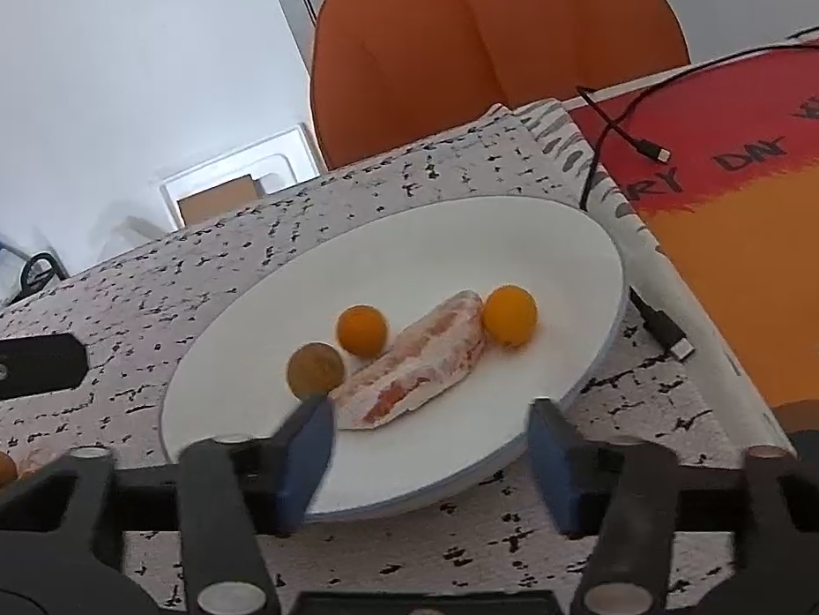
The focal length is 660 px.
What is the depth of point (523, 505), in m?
0.210
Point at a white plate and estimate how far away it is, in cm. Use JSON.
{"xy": [405, 261], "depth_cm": 34.5}
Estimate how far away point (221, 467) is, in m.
0.085
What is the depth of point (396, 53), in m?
0.793
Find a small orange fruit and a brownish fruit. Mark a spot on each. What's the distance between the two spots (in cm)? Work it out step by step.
Small orange fruit: at (508, 312), depth ≈ 27.0 cm
Brownish fruit: at (317, 369), depth ≈ 27.9 cm
Difference across the image ≈ 8.5 cm
Depth difference = 27.9 - 27.0 = 0.9 cm
Distance = √(difference across the image² + depth difference²) = √(8.5² + 0.9²) = 8.5 cm
